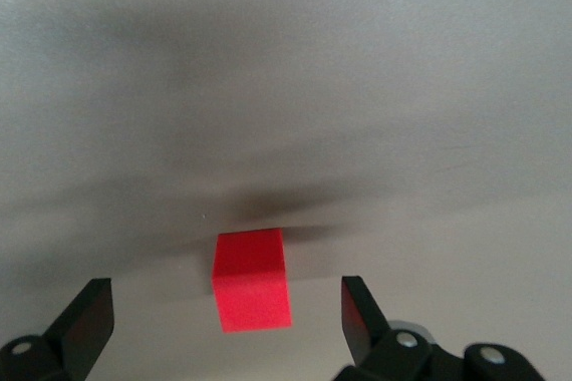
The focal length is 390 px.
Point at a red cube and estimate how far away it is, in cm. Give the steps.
Position in the image: (249, 271)
Edge pixels: (244, 232), (255, 329)
Size in the image = sqrt((255 - 244)^2 + (329 - 232)^2) = 98 px
True size: about 4.8 cm
Distance = focal length * true size / size in the image = 390 * 4.8 / 98 = 19.1 cm
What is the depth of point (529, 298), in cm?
22.8
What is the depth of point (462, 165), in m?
0.194
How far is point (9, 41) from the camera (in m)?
0.171
